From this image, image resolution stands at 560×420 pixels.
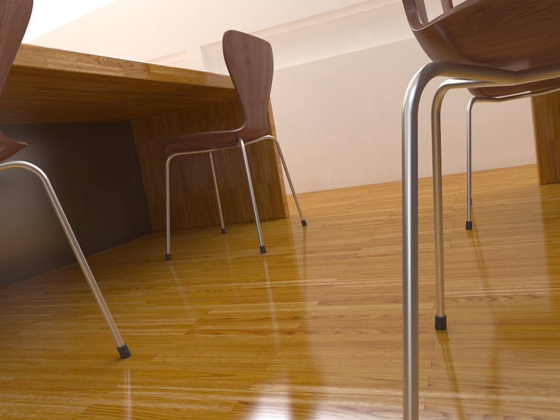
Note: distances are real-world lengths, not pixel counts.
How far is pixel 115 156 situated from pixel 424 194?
56.1 inches

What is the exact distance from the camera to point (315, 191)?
307 cm

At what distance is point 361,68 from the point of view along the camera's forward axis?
286cm

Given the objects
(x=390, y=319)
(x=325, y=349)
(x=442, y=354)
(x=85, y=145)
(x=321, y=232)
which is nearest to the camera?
(x=442, y=354)

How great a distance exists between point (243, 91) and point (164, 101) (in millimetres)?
431

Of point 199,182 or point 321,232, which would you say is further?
point 199,182

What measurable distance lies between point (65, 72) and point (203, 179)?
1.22m

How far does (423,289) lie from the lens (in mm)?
946

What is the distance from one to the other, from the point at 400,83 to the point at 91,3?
238 cm

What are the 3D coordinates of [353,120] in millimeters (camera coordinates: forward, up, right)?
(2932, 541, 441)

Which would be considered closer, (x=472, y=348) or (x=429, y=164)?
(x=472, y=348)

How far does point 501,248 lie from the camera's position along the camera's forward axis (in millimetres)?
1134

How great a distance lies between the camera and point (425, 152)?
2.81 m

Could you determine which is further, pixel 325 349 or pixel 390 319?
pixel 390 319

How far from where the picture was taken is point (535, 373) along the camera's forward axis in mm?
586

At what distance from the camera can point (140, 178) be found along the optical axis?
2.39 metres

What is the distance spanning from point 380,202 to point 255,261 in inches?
36.8

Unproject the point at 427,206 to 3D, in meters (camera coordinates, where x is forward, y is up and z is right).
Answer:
(1.85, 0.01, 0.56)

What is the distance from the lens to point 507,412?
1.70ft

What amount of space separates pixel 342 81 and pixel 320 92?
150 mm

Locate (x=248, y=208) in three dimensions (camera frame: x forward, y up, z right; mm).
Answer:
(2225, 6, -144)

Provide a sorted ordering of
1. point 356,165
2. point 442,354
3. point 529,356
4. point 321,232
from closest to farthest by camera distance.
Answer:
1. point 529,356
2. point 442,354
3. point 321,232
4. point 356,165

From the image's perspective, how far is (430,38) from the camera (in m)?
0.39
